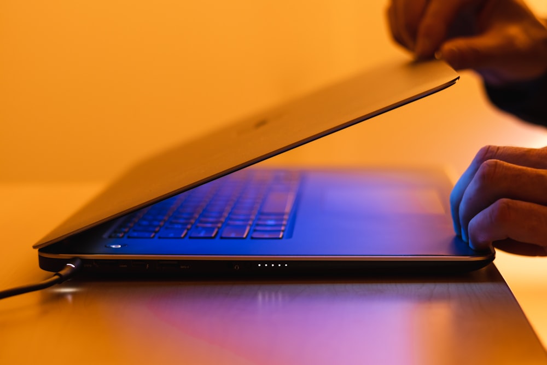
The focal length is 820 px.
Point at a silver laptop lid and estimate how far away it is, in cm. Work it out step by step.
Pixel: (260, 138)
Edge pixels: (36, 243), (443, 63)
Size in the image = sqrt((443 - 36)^2 + (243 - 63)^2) = 445 px
Actual size ≈ 24.8 cm
Depth = focal length * actual size / size in the image = 820 * 24.8 / 445 = 45.7 cm
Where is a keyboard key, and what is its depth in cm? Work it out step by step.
Pixel: (278, 202)
Edge pixels: (260, 209), (294, 197)
Size in the image = sqrt((294 - 260)^2 + (209 - 197)^2) = 36 px
Actual size ≈ 2.3 cm
Depth = focal length * actual size / size in the image = 820 * 2.3 / 36 = 52.4 cm
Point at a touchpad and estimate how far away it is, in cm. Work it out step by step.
Pixel: (383, 200)
Edge pixels: (323, 199), (441, 201)
Size in the image = sqrt((441 - 323)^2 + (201 - 199)^2) = 118 px
Actual size ≈ 7.8 cm
Depth = focal length * actual size / size in the image = 820 * 7.8 / 118 = 54.2 cm
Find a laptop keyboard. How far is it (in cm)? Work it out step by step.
Pixel: (221, 209)
Edge pixels: (108, 235), (296, 192)
Size in the image = sqrt((296 - 108)^2 + (235 - 192)^2) = 193 px
Actual size ≈ 12.2 cm
Depth = focal length * actual size / size in the image = 820 * 12.2 / 193 = 51.8 cm
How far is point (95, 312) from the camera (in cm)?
41.9
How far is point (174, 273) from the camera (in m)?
0.450
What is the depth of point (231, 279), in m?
0.446
